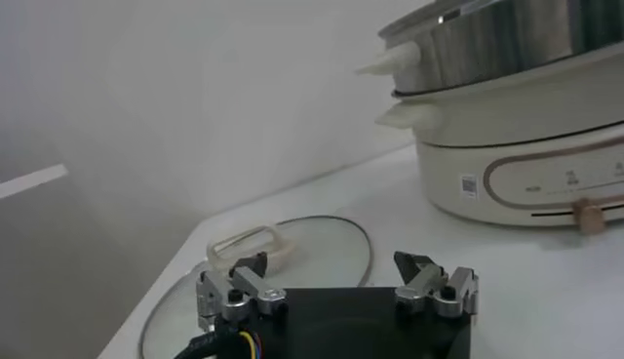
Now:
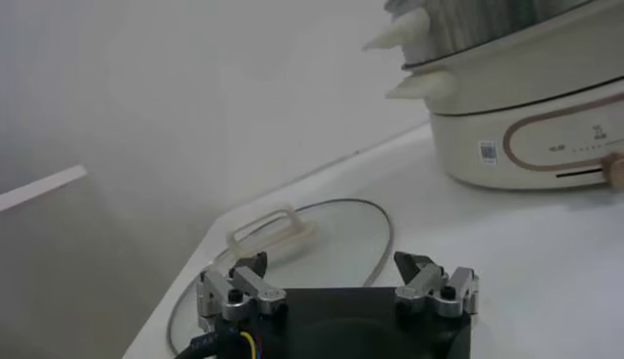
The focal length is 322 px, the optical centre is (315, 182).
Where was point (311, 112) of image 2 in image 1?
[300, 125]
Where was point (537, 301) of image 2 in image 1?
[506, 340]
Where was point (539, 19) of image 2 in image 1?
[523, 68]
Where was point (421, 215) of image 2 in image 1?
[401, 240]
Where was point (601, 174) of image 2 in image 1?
[572, 217]
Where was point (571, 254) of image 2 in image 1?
[541, 294]
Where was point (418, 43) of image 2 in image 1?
[409, 74]
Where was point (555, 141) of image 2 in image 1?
[531, 182]
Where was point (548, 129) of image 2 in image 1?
[526, 170]
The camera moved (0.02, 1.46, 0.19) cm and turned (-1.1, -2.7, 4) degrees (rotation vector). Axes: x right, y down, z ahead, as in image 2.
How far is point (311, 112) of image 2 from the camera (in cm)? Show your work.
Same point in image 1: (300, 125)
Lens distortion: small
Corrected for the turn = (300, 125) rotated by (1.1, 2.7, -4) degrees = (311, 119)
Disparity in y = 119 − 112 = 7 px, too small to triangulate
Depth by eye ≈ 66.9 cm
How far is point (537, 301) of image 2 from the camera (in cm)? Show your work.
Same point in image 1: (506, 340)
Lens distortion: small
Corrected for the turn = (506, 340) rotated by (1.1, 2.7, -4) degrees = (536, 323)
Disparity in y = 323 − 301 = 22 px
Pixels from centre = 323 − 182 = 141 px
Depth = (focal length × move down − pixels from centre × move ahead) / disparity = (322 × 1.46 − 141 × 0.19) / 22 = (470.12 − 26.79) / 22 = 443.33 / 22 = 20.2 cm
